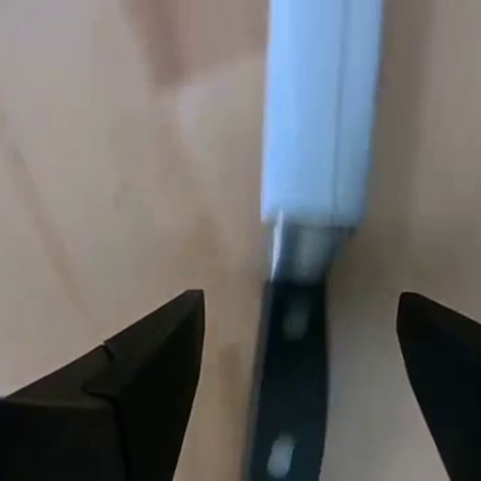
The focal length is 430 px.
lateral move to align with the black knife handle: 0.3 centimetres left
the black knife handle vertical offset from gripper line, gripper frame: 0.6 centimetres down
